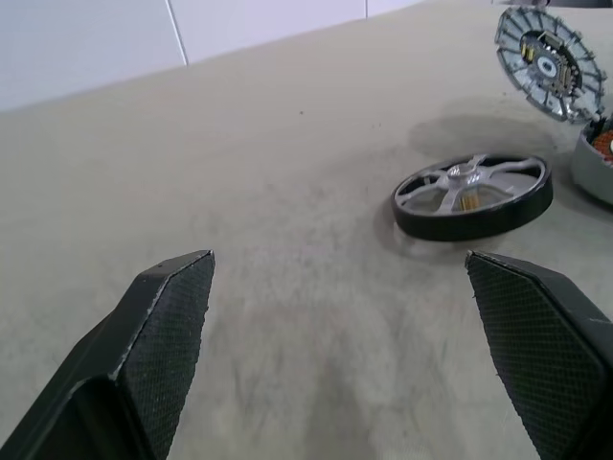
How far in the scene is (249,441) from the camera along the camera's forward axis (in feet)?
0.436

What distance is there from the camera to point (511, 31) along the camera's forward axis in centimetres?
22.0

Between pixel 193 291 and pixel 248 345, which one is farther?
pixel 248 345

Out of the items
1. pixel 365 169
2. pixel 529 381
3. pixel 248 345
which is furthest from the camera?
pixel 365 169

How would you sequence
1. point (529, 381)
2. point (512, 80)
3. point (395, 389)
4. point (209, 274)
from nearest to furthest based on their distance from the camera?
point (529, 381), point (209, 274), point (395, 389), point (512, 80)

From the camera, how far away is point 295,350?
0.160m

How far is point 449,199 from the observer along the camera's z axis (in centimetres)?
18.6

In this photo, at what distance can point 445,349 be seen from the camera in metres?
0.151

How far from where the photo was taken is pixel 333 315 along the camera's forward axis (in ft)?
0.563

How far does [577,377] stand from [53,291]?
24.1 centimetres

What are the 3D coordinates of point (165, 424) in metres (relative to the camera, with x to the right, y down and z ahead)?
(-0.027, 0.036, 0.070)

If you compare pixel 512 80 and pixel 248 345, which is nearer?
pixel 248 345

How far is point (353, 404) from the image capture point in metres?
0.138

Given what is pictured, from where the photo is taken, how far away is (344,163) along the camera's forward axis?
0.282 metres

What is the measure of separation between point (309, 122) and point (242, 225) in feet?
0.507

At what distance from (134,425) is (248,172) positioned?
244 millimetres

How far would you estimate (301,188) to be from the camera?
262mm

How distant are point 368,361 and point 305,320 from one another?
35mm

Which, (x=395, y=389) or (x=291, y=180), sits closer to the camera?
(x=395, y=389)

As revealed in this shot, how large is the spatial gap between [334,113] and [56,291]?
10.49 inches

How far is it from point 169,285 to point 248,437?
87 millimetres

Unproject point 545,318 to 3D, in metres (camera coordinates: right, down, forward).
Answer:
(0.043, 0.015, 0.067)

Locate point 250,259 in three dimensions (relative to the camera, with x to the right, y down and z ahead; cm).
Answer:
(-3.2, 1.4, 21.1)
